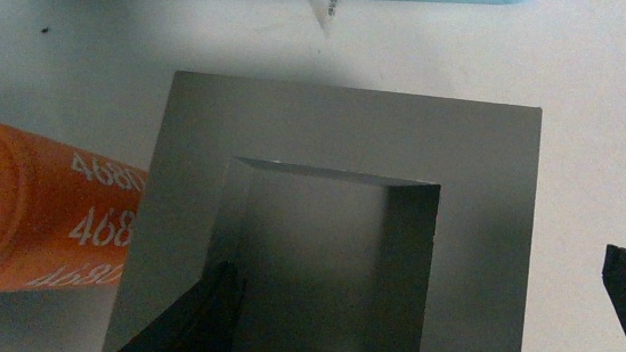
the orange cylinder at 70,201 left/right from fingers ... Left 9.0 centimeters.
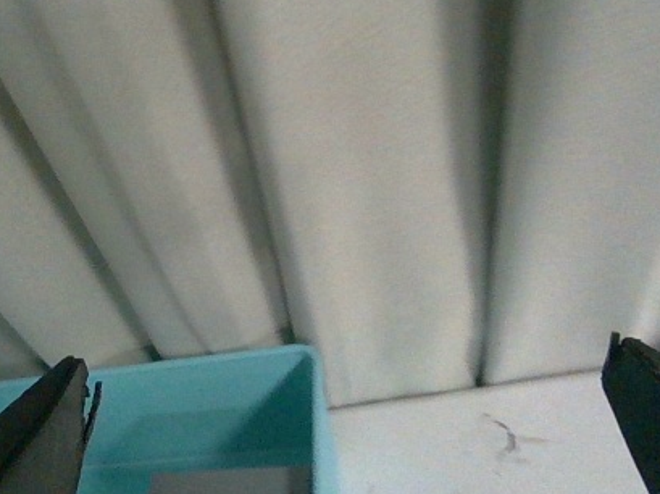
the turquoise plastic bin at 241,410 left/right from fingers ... Left 2.5 centimeters.
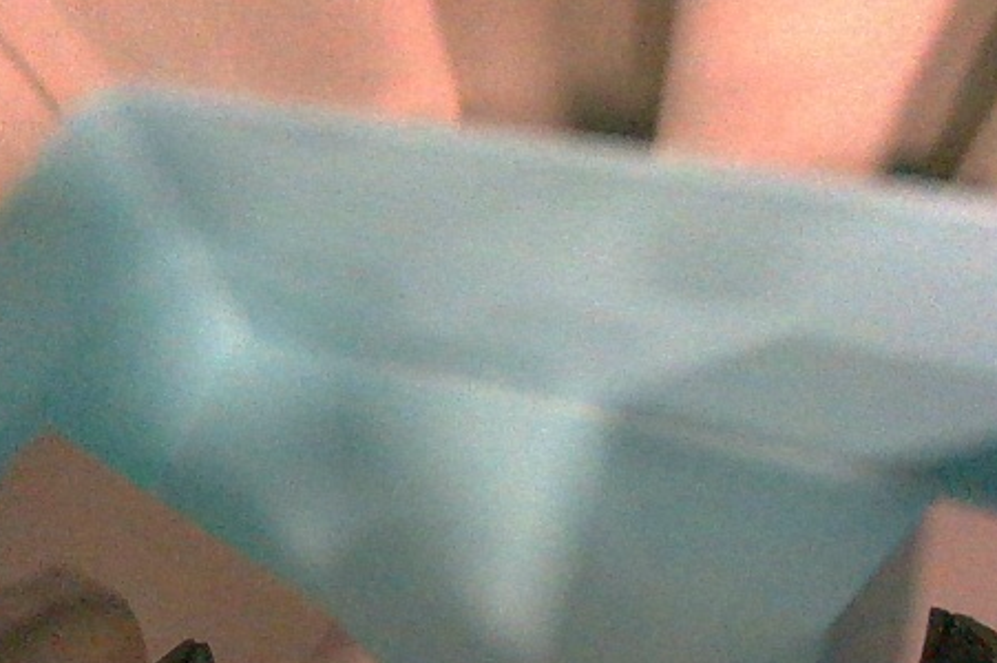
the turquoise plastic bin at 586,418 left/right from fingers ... Right 2.8 centimeters.
